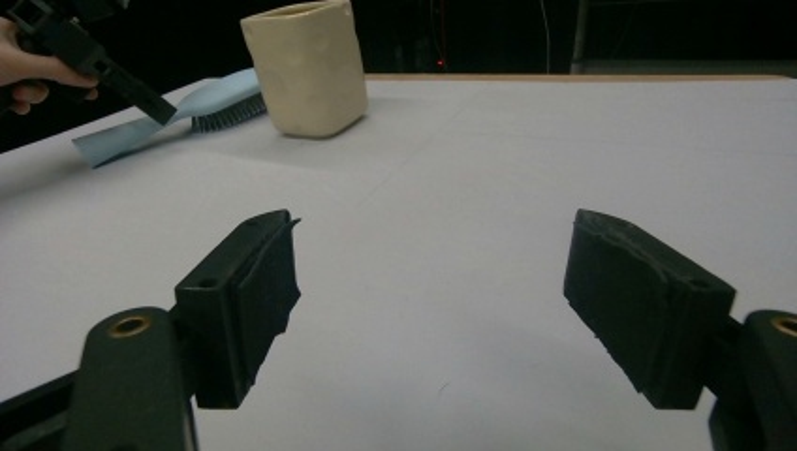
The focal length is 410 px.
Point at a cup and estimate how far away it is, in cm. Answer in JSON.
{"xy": [303, 46], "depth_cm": 33.4}
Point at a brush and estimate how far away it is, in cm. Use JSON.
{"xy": [224, 102], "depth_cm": 43.8}
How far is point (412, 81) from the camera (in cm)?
51.4
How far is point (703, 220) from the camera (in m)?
0.215
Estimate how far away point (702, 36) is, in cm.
133.6
